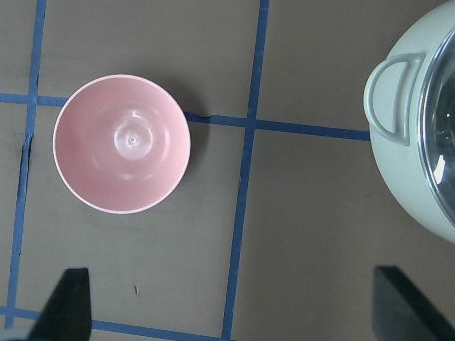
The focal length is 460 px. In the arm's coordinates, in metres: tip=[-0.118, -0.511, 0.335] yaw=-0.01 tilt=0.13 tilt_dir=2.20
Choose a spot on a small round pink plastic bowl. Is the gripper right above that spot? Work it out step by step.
Small round pink plastic bowl: pixel (122, 135)
Where the gripper would land: (229, 165)
Gap right in the picture ~ -0.114 m
Gap up in the picture ~ 0.034 m
Picture right, in the arm's axes = (cos(yaw), sin(yaw)) = (cos(-0.01), sin(-0.01)) = (1.000, -0.010)
Picture up, in the arm's axes = (-sin(yaw), cos(yaw)) = (0.010, 1.000)
Move = gap right * picture right + gap up * picture up = -0.114 * (1.000, -0.010) + 0.034 * (0.010, 1.000) = (-0.114, 0.035) m
New position = tip + move = (-0.118, -0.511) + (-0.114, 0.035) = (-0.232, -0.476) m
Length of the move = sqrt((-0.114)**2 + 0.035**2) = 0.119 m
Lined up (within 0.02 m)? 0.119 >= 0.02, so no
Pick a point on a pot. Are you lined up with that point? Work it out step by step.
Pot: pixel (437, 96)
Where the gripper would land: (229, 165)
Gap right in the picture ~ 0.160 m
Gap up in the picture ~ 0.068 m
Picture right, in the arm's axes = (cos(yaw), sin(yaw)) = (cos(-0.01), sin(-0.01)) = (1.000, -0.010)
Picture up, in the arm's axes = (-sin(yaw), cos(yaw)) = (0.010, 1.000)
Move = gap right * picture right + gap up * picture up = 0.160 * (1.000, -0.010) + 0.068 * (0.010, 1.000) = (0.161, 0.066) m
New position = tip + move = (-0.118, -0.511) + (0.161, 0.066) = (0.043, -0.445) m
Length of the move = sqrt(0.161**2 + 0.066**2) = 0.174 m
Lined up (within 0.02 m)? 0.174 >= 0.02, so no
